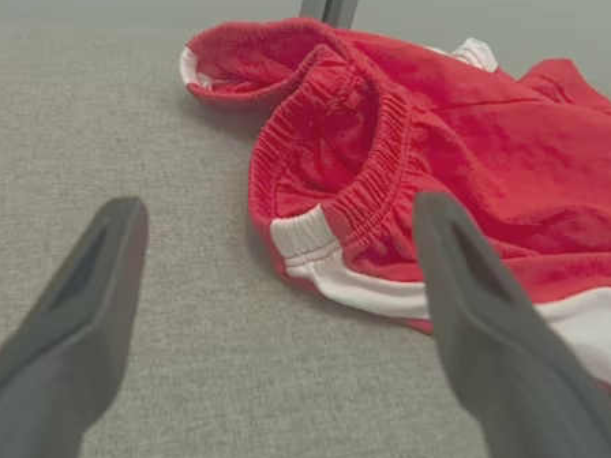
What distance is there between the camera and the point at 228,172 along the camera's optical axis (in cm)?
27.9

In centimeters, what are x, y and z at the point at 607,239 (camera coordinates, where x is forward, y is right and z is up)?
(26.2, 11.4, -0.4)

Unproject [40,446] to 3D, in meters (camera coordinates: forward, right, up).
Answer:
(0.072, -0.027, -0.022)

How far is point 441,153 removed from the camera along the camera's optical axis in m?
0.250

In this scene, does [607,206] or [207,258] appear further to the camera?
[607,206]

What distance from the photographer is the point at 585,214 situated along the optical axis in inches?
10.38

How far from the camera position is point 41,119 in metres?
0.285

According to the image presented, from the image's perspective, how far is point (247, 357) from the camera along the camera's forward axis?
8.37 inches

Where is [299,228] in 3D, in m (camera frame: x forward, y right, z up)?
(0.218, -0.002, 0.000)

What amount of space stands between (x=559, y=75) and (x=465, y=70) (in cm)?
9.0

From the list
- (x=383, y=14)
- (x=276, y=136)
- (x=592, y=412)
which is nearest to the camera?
(x=592, y=412)

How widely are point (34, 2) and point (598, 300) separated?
1.818 ft

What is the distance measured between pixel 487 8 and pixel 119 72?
1.811ft

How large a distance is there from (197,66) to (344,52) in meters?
0.077

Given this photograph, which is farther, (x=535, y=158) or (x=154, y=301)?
(x=535, y=158)

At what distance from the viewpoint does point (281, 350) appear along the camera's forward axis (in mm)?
217

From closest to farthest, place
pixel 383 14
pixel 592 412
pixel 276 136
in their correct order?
pixel 592 412, pixel 276 136, pixel 383 14

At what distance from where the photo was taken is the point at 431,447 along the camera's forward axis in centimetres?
20.4

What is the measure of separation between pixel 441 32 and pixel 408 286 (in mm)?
603

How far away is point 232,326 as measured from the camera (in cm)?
22.0

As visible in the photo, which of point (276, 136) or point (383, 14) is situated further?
point (383, 14)

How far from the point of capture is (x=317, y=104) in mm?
252
